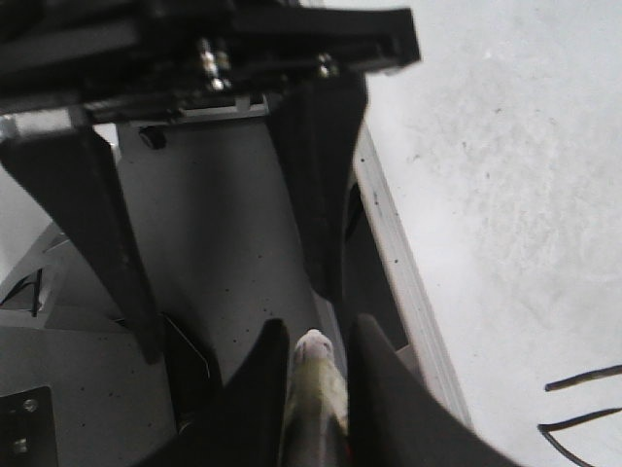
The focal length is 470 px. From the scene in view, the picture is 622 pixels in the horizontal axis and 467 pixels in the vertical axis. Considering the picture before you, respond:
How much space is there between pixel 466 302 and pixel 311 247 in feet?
0.519

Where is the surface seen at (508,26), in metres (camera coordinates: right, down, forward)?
(0.117, -0.119, 0.290)

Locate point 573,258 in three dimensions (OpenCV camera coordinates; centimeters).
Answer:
(13.4, 1.8, 24.8)

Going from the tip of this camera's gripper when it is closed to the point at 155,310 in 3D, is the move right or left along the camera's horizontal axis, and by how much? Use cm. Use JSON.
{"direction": "left", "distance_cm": 4.6}

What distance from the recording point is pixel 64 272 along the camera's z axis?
1.637ft

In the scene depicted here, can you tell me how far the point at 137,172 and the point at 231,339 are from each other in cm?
53.1

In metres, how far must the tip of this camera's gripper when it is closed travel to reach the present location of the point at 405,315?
0.189

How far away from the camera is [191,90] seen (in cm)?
13.2

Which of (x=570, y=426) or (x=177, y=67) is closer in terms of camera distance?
(x=177, y=67)

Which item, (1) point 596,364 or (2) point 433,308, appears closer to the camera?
(1) point 596,364

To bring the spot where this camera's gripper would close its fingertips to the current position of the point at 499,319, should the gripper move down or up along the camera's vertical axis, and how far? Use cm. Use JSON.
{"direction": "down", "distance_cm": 2.2}

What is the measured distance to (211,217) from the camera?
1.251 metres

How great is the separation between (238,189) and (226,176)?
0.170ft

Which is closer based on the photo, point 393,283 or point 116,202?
point 116,202

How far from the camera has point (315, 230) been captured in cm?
14.7

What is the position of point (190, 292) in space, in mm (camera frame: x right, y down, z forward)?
(-306, 170, 1176)

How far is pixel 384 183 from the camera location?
32.8 cm

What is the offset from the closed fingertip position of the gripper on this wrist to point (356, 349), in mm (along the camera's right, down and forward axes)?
(7, -7, -24)

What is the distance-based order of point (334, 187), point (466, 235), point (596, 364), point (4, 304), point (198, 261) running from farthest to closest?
point (198, 261) > point (4, 304) > point (466, 235) > point (596, 364) > point (334, 187)

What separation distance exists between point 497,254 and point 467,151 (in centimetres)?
6.6

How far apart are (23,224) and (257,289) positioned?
2.531 ft

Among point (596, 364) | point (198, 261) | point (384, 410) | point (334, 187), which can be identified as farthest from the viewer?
point (198, 261)

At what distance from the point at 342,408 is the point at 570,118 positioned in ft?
0.800

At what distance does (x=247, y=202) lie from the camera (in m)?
1.258

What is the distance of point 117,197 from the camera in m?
0.126

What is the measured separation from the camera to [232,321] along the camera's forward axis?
3.749ft

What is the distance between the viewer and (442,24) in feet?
1.049
